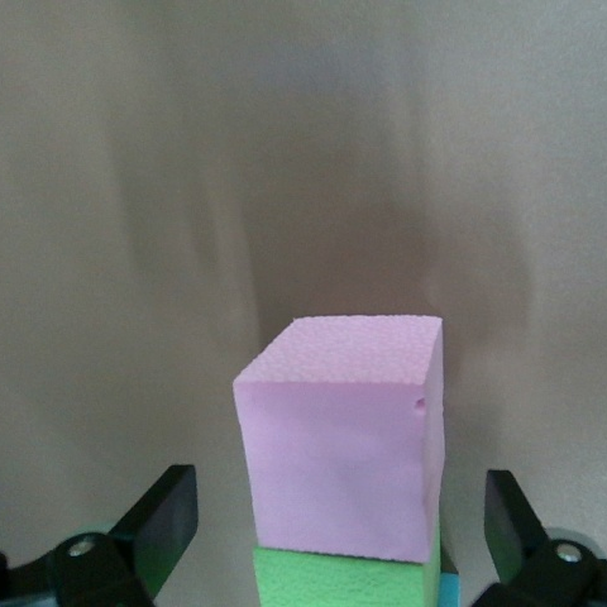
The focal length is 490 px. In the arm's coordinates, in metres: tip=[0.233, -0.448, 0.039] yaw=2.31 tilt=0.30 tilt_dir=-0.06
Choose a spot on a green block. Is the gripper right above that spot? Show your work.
Green block: at (291, 578)
Going straight down, the gripper lands at: (342, 494)
Offset right in the image ≈ -0.016 m
Offset up in the image ≈ -0.030 m
Image right, in the arm's axes = (cos(yaw), sin(yaw)) = (cos(2.31), sin(2.31)) = (-0.674, 0.739)
Image up, in the arm's axes = (-sin(yaw), cos(yaw)) = (-0.739, -0.674)
Move = offset right × image right + offset up × image up = -0.016 × (-0.674, 0.739) + (-0.030) × (-0.739, -0.674) = (0.033, 0.008) m
Goal = tip + move = (0.233, -0.448) + (0.033, 0.008) = (0.266, -0.440) m
Distance to move = √(0.033² + 0.008²) = 0.034 m
Lined up (within 0.02 m)? 0.034 ≥ 0.02, so no
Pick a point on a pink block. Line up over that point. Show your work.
Pink block: at (339, 401)
Going straight down, the gripper lands at: (342, 494)
Offset right in the image ≈ 0.004 m
Offset up in the image ≈ 0.040 m
Image right, in the arm's axes = (cos(yaw), sin(yaw)) = (cos(2.31), sin(2.31)) = (-0.674, 0.739)
Image up, in the arm's axes = (-sin(yaw), cos(yaw)) = (-0.739, -0.674)
Move = offset right × image right + offset up × image up = 0.004 × (-0.674, 0.739) + 0.040 × (-0.739, -0.674) = (-0.032, -0.024) m
Goal = tip + move = (0.233, -0.448) + (-0.032, -0.024) = (0.201, -0.472) m
Distance to move = √((-0.032)² + (-0.024)²) = 0.040 m
Lined up before the move (within 0.02 m)? 0.040 ≥ 0.02, so no
